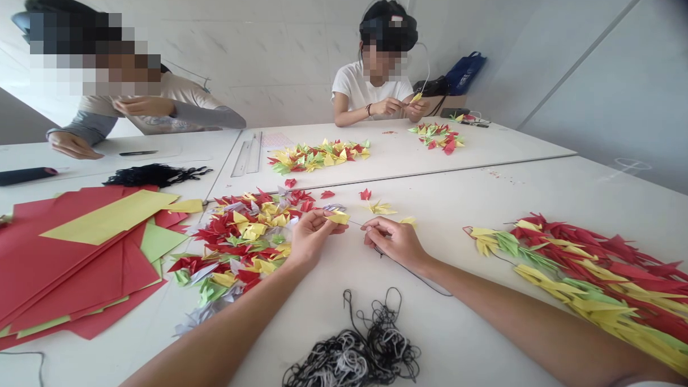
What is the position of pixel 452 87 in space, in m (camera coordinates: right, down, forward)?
(0.959, -1.230, 1.554)

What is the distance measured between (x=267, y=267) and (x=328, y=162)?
405 millimetres

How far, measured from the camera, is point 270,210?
1.360 ft

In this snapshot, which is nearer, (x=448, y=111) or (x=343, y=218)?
(x=343, y=218)

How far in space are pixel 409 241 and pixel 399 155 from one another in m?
0.46

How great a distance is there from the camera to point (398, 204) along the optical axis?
43.3 cm

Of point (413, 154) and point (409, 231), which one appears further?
point (413, 154)

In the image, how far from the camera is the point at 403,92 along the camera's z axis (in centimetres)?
87.0

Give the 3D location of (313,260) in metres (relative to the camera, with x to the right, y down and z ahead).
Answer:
(-0.048, 0.144, 0.287)

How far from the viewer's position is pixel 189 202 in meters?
0.45

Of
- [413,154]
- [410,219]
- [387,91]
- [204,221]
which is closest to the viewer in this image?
[410,219]

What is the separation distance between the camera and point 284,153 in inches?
23.64

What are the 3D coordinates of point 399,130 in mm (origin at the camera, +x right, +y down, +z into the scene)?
(260, -391, 833)

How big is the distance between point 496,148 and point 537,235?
50.4cm

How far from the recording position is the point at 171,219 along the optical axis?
0.41 meters

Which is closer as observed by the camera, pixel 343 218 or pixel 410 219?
pixel 343 218

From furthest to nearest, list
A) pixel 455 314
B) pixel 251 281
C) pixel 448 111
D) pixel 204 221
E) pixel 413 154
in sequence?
pixel 448 111
pixel 413 154
pixel 204 221
pixel 251 281
pixel 455 314

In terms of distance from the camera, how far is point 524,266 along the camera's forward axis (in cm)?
29.5

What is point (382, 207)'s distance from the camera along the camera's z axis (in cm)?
39.8

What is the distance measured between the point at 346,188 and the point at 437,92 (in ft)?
5.98

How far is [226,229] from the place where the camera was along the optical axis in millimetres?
362

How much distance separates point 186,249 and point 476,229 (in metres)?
0.58

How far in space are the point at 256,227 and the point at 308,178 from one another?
0.24m
